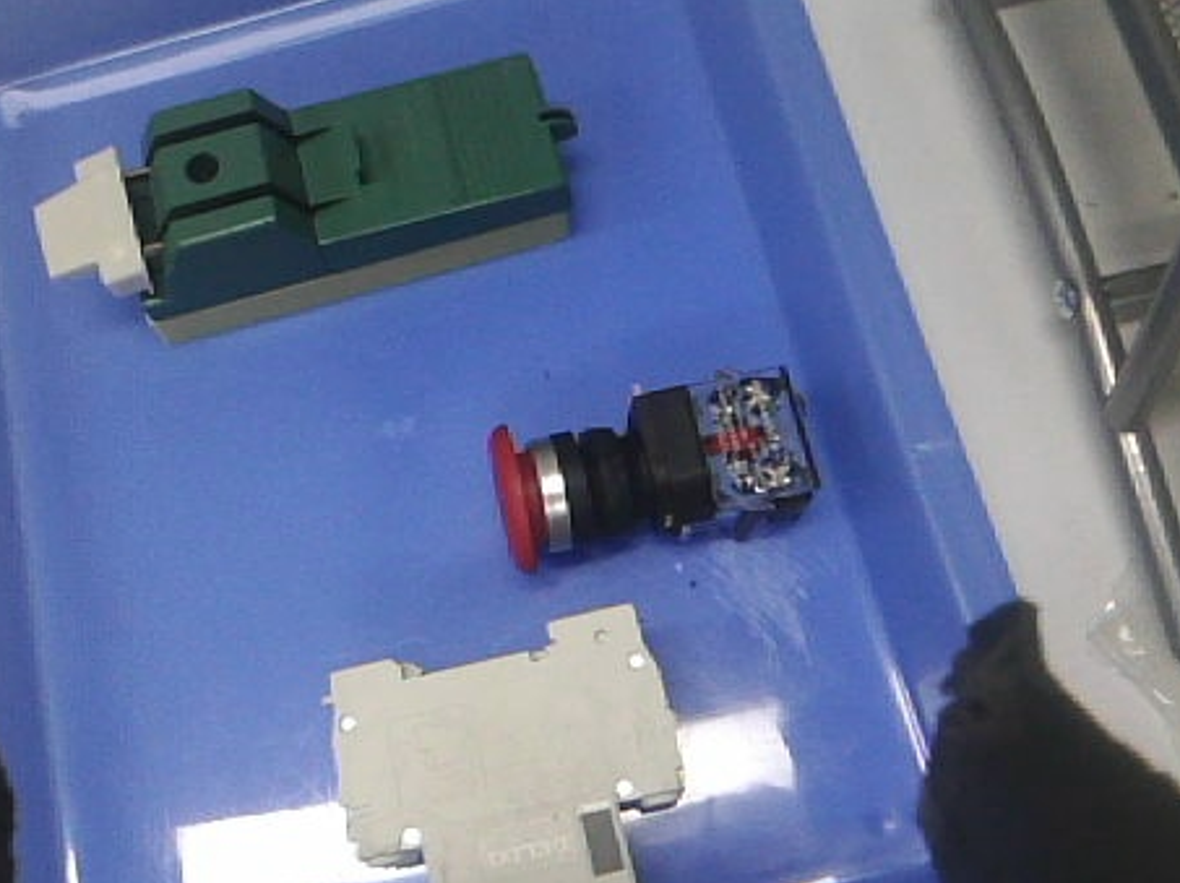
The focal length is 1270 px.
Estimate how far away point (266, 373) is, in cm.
35.2
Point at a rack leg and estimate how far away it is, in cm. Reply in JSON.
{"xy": [1147, 462], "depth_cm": 31.4}
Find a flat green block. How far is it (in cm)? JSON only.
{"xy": [337, 196], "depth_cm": 33.1}
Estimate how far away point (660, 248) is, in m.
0.352
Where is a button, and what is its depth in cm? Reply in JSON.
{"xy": [662, 467], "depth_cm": 30.5}
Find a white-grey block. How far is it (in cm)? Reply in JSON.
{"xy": [506, 777], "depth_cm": 28.0}
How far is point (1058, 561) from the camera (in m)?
0.324
